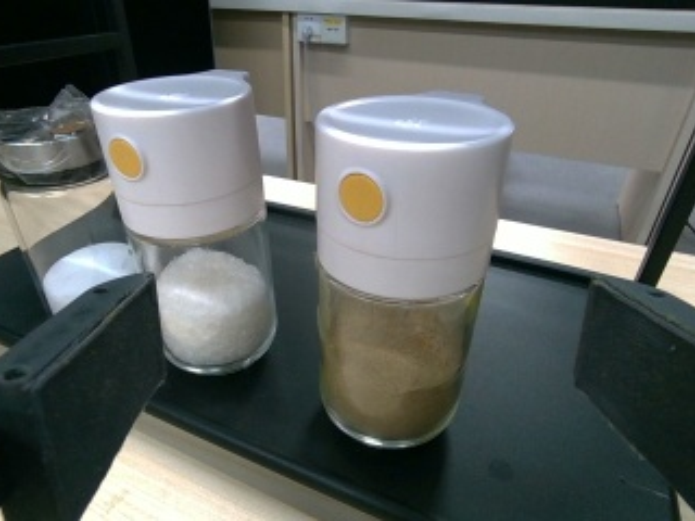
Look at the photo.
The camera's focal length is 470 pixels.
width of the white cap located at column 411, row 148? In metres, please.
0.053m.

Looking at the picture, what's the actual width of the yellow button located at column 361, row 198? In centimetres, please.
1.3cm.

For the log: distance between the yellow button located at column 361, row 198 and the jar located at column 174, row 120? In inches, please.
2.8in.

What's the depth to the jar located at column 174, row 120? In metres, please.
0.157m.

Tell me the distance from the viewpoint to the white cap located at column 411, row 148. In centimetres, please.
12.3cm.

